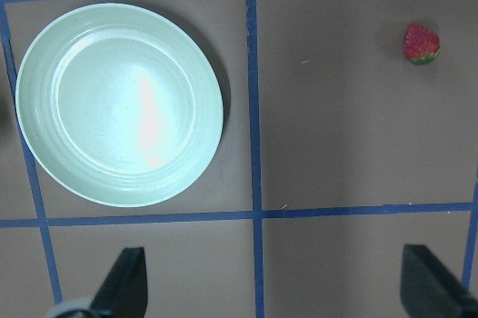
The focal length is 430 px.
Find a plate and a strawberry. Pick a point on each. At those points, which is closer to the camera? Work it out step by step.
Plate: at (119, 106), depth: about 42.6 cm
Strawberry: at (422, 43), depth: about 38.5 cm
Depths: 38.5 < 42.6
Closer to the camera: strawberry
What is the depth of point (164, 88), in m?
0.419
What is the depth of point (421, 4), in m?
0.398
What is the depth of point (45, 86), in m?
0.413
